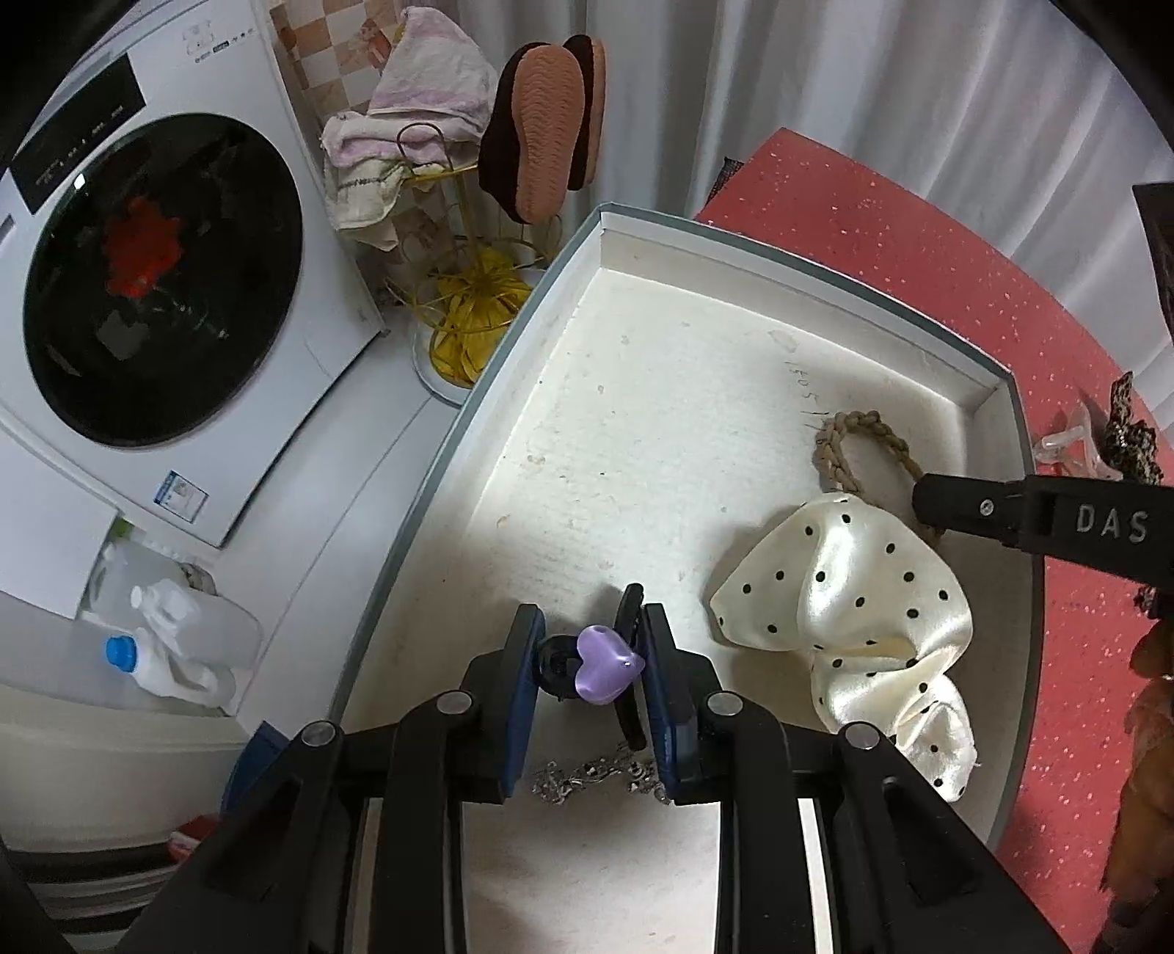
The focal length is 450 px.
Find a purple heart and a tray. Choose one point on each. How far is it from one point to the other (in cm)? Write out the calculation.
Purple heart: pixel (609, 667), depth ≈ 10.1 cm
Tray: pixel (637, 428), depth ≈ 15.5 cm
Gap across the image ≈ 6.5 cm
Depth gap = 15.5 - 10.1 = 5.4 cm
Total distance = sqrt(gap across the image^2 + depth gap^2) = sqrt(6.5^2 + 5.4^2) = 8.5 cm
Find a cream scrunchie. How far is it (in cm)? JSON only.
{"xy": [841, 584], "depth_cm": 9.6}
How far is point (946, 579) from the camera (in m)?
0.08
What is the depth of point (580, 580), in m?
0.14
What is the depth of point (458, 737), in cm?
7.1
